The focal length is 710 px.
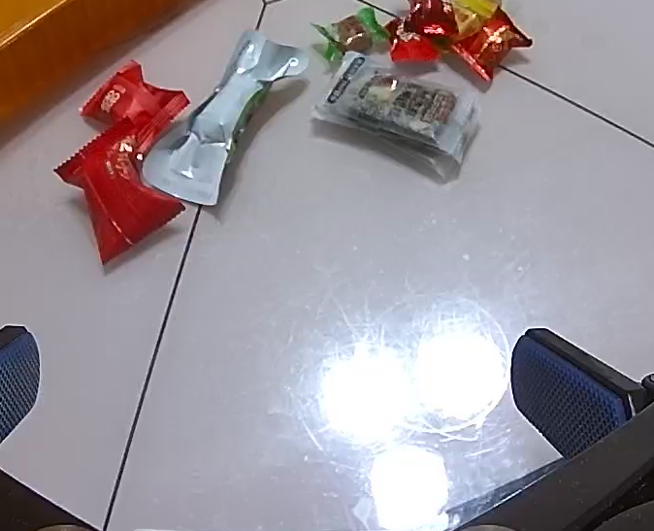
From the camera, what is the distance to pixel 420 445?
318 mm

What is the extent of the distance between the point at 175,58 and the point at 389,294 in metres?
0.217

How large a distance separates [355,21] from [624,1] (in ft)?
0.638

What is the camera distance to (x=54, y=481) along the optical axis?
1.039 ft

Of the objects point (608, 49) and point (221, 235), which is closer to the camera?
point (221, 235)

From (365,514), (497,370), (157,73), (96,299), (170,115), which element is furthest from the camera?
(157,73)

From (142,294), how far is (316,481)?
0.433 feet

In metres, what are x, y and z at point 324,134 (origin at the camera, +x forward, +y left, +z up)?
(0.409, 0.001, 0.074)

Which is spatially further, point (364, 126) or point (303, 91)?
point (303, 91)

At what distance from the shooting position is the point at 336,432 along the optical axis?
324mm

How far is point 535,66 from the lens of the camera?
0.425 metres

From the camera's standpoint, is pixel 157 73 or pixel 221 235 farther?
pixel 157 73

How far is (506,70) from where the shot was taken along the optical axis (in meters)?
0.424

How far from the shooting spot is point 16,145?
0.423 meters

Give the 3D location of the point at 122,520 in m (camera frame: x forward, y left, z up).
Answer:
(0.307, 0.090, -0.118)

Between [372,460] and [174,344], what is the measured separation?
0.112 metres

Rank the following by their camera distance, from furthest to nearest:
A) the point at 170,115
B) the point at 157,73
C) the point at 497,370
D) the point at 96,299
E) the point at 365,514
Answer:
the point at 157,73
the point at 170,115
the point at 96,299
the point at 497,370
the point at 365,514

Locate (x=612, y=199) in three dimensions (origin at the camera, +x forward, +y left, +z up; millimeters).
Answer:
(373, -156, 32)

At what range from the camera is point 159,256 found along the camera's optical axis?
1.231 ft

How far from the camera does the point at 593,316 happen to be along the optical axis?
13.46 inches

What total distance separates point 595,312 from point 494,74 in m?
0.165

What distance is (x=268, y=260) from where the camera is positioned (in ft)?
1.215

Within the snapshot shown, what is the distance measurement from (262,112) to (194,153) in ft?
0.176
